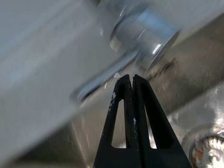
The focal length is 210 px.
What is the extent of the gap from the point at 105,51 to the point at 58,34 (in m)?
0.071

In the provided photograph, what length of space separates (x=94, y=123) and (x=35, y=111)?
0.283 ft

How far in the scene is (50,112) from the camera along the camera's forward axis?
0.272 metres

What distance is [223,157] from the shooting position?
37.2cm

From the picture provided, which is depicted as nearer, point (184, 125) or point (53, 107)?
point (53, 107)

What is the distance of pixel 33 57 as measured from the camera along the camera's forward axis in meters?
0.301

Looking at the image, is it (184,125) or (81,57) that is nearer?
(81,57)

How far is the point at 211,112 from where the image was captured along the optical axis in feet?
1.312

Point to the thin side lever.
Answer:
[103,78]

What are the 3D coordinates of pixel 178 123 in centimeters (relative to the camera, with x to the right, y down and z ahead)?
(13.1, 7.8, 41.3)

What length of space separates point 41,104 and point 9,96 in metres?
0.054

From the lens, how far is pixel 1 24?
0.265m

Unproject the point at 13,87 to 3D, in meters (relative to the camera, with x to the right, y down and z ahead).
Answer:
(-0.140, 0.004, 0.299)

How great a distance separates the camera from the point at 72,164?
42.2 centimetres

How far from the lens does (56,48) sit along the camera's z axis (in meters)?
0.298

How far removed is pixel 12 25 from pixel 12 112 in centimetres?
11.4

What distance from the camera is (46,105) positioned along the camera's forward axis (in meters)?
0.276
